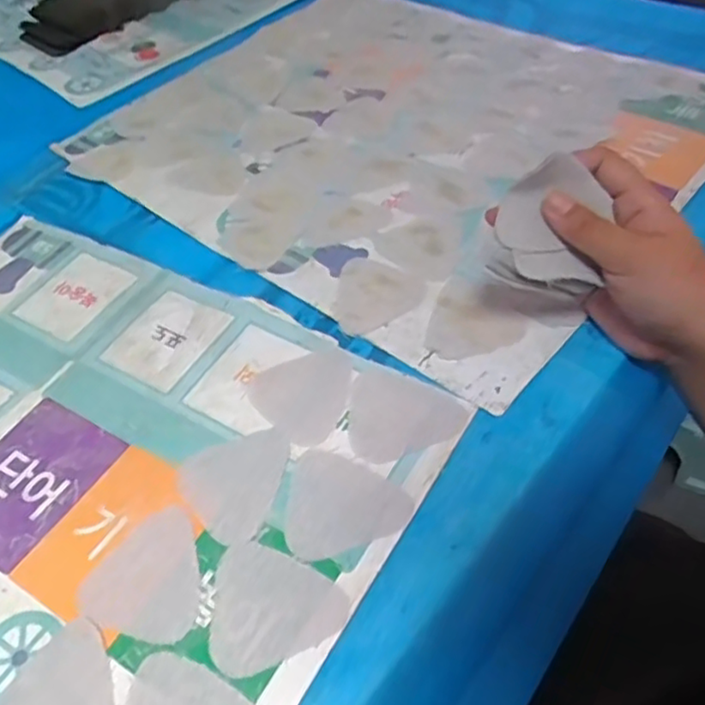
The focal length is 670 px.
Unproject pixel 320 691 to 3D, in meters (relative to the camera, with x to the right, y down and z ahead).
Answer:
(-0.014, 0.142, 0.280)

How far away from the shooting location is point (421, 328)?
16.06 inches

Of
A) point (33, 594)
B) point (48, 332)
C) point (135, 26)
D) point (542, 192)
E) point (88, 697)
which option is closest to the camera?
point (88, 697)

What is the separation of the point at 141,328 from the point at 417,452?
0.198 m

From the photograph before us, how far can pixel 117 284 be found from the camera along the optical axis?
17.94 inches

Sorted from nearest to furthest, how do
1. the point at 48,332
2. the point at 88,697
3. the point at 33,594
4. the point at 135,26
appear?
the point at 88,697 → the point at 33,594 → the point at 48,332 → the point at 135,26

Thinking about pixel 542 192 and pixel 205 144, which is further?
pixel 205 144

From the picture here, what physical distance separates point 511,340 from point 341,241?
0.141 metres

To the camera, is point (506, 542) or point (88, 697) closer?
point (88, 697)

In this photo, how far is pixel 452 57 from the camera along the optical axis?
60.7 cm

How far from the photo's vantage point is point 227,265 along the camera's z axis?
1.525ft

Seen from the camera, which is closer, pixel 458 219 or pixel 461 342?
pixel 461 342

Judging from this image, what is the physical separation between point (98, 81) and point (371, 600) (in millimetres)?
582

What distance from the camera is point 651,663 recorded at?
39.3cm

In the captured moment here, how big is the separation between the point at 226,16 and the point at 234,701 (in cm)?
67.7

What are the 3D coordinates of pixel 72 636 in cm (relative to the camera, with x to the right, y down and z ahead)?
(-12.8, 13.0, 30.6)

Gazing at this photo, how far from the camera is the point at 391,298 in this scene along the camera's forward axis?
1.397ft

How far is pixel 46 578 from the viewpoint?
1.072 feet

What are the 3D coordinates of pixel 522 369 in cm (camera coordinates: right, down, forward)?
(9.7, 1.0, 38.0)

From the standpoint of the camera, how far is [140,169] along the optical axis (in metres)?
0.546

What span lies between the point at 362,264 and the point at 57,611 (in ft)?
0.880

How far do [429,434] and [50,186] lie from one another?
15.56 inches

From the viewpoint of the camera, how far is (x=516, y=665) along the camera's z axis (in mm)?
343
